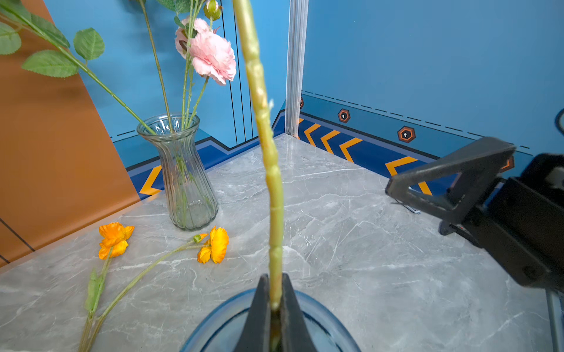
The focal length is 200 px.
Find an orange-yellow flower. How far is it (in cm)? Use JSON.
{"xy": [114, 233], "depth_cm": 35.9}
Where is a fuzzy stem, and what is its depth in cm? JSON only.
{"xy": [169, 118], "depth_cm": 37.4}
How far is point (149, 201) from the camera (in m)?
0.505
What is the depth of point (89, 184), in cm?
44.1
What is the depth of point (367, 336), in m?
0.288
